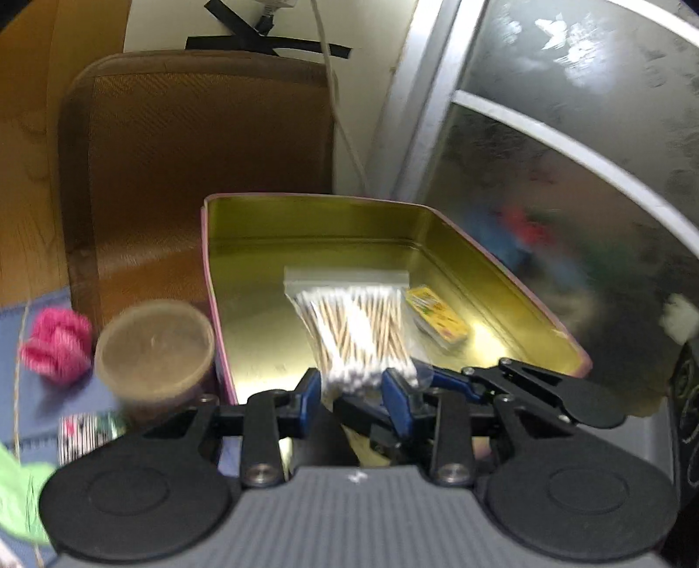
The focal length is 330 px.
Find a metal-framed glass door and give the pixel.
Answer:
(568, 153)

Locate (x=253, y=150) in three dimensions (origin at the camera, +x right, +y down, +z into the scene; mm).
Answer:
(-127, -181, 354)

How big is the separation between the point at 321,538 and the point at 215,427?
2.25 inches

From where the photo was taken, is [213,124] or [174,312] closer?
[174,312]

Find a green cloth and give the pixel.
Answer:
(17, 493)

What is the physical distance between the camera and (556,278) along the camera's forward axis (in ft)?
1.335

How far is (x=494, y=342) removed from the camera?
0.352 m

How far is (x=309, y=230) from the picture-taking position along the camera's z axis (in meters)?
0.386

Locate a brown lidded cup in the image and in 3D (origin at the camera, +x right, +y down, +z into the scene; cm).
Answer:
[155,349], at (-13.5, 3.4, 18.6)

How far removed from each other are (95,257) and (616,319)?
2.188 feet

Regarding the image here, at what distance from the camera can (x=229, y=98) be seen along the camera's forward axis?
0.976 ft

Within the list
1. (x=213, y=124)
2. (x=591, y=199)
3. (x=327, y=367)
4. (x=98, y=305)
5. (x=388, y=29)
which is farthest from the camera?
(x=388, y=29)

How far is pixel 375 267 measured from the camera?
42.0cm

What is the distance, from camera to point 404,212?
1.390 ft

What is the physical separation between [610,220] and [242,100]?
0.480 m

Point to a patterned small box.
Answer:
[85,432]

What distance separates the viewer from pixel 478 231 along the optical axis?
487 millimetres

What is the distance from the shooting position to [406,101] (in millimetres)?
450

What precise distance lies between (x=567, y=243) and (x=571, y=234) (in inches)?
0.55

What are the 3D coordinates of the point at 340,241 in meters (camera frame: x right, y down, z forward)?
(-0.021, -0.074, 0.418)

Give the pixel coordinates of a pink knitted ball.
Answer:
[57, 343]

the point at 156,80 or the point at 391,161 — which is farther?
the point at 391,161
